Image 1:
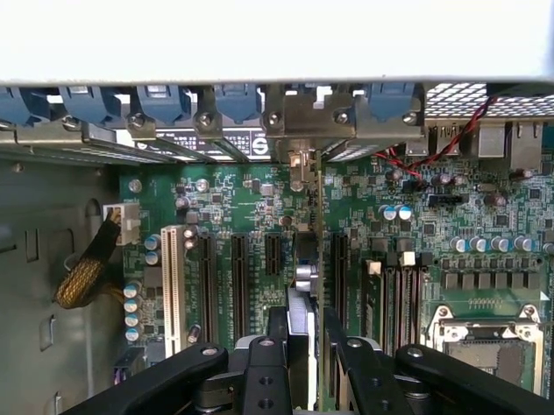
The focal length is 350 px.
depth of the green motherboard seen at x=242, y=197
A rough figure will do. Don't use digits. Two hundred fourteen millimetres.
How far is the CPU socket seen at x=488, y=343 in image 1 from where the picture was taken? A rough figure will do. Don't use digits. Two hundred seventeen millimetres.
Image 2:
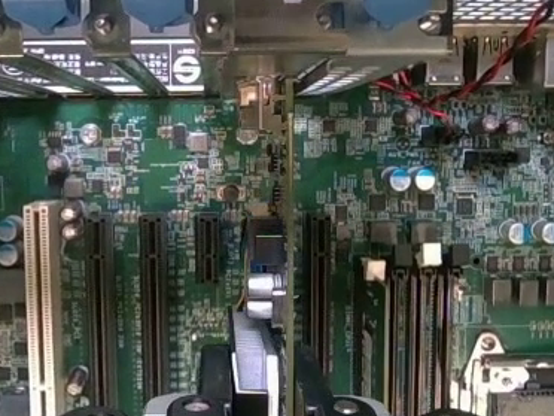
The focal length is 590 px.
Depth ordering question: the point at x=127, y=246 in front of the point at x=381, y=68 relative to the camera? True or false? False.
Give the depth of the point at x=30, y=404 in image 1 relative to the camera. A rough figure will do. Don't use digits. One hundred forty-six millimetres.
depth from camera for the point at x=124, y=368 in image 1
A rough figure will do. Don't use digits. One hundred ninety-nine millimetres.
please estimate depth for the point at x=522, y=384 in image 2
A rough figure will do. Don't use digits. Two hundred thirty-nine millimetres.
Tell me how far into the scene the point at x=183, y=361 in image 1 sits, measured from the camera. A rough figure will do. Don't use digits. Ninety-four millimetres.
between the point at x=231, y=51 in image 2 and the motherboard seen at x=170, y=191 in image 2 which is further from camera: The motherboard seen at x=170, y=191 in image 2.
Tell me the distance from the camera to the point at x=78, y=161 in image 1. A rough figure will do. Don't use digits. One hundred sixty-five millimetres.
